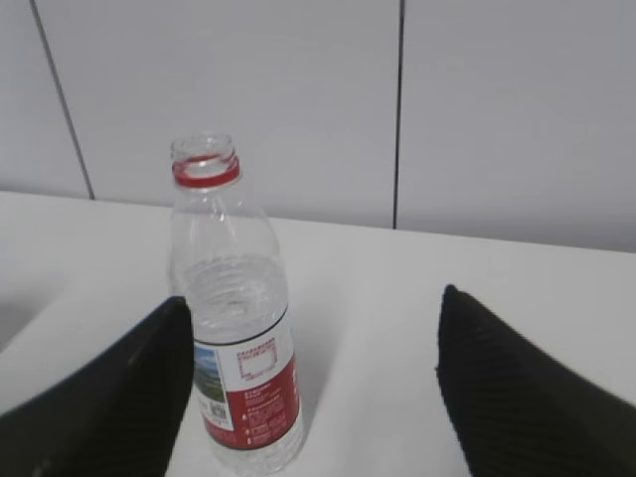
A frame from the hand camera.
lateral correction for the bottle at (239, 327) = left
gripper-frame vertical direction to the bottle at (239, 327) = down
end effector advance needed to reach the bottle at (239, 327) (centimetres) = 10.9
